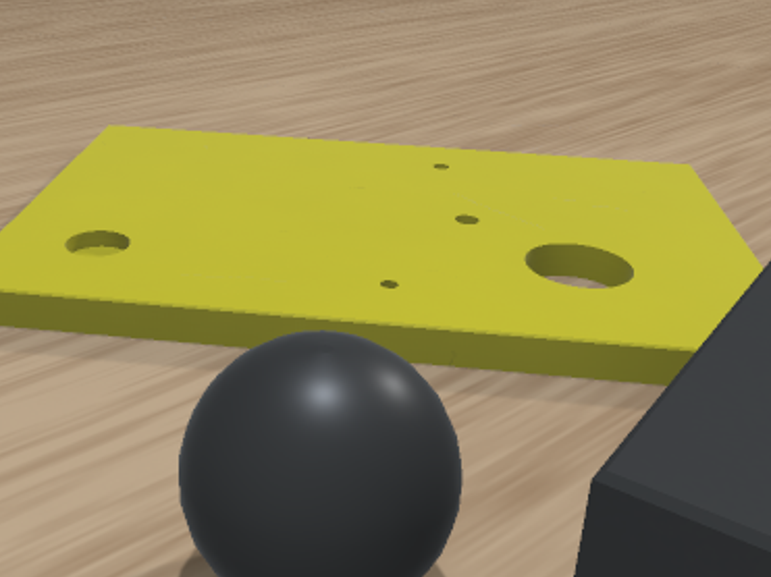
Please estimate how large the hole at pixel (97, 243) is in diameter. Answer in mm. about 15 mm
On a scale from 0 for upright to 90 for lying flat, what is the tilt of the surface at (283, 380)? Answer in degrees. about 67°
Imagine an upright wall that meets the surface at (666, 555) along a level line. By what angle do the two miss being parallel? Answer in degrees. about 0°
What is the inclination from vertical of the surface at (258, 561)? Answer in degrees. about 1°
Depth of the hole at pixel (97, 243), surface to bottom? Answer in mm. about 4 mm
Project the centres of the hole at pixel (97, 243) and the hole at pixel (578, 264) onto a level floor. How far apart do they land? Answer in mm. about 114 mm
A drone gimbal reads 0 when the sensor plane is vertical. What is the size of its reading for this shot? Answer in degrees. about 26°
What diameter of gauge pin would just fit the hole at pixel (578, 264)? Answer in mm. about 25 mm
